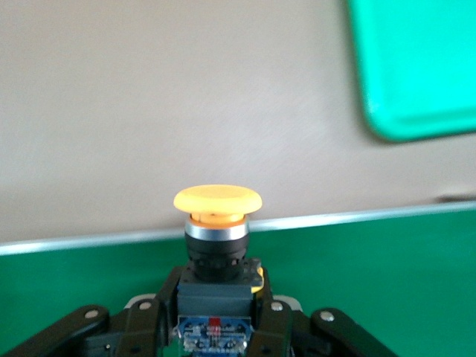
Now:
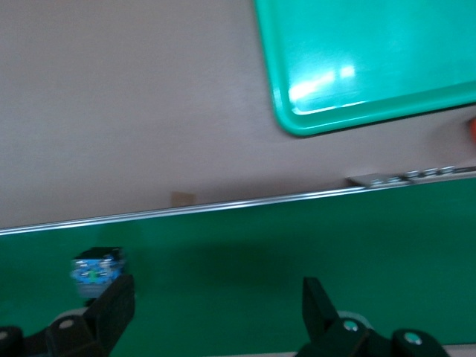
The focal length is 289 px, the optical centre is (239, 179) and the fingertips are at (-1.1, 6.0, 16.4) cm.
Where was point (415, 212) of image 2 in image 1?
out of view
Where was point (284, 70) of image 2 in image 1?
[385, 69]
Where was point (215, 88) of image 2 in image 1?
[287, 84]
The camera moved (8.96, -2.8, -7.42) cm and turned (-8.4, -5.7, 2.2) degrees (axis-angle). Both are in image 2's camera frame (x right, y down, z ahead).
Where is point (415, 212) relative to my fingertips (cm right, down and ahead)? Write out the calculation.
Same point in image 1: out of view, so can't triangulate
Depth ≈ 24.3 cm
Right of the camera = (x - centre x) × depth / focal length = (415 - 239) × 24.3 / 289 = 14.8 cm
Down from the camera = (y - centre y) × depth / focal length = (212 - 179) × 24.3 / 289 = 2.8 cm
From the fingertips = (right, down, depth) - fingertips = (14.8, 2.8, 24.3) - (-1.1, 6.0, 16.4) = (15.9, -3.2, 7.9) cm
Between the fingers? no
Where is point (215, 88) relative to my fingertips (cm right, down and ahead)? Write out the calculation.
Same point in image 1: (287, 84)
Lens distortion: small
Corrected for the turn = (287, 84) rotated by (8.4, 5.7, -2.2) degrees = (316, 29)
Shift in x = 316 - 215 = 101 px
Pixels from centre = 316 - 239 = 77 px
Depth = (focal length × move right - pixels from centre × move ahead) / shift = (289 × 8.96 - 77 × (-7.42)) / 101 = (2589.44 - (-571.34)) / 101 = 3160.78 / 101 = 31.3 cm
Right of the camera ≈ -2.7 cm
Down from the camera ≈ -10.0 cm
From the fingertips = (right, down, depth) - fingertips = (-2.7, -10.0, 31.3) - (-1.1, 6.0, 16.4) = (-1.6, -16.0, 14.9) cm
Between the fingers? no
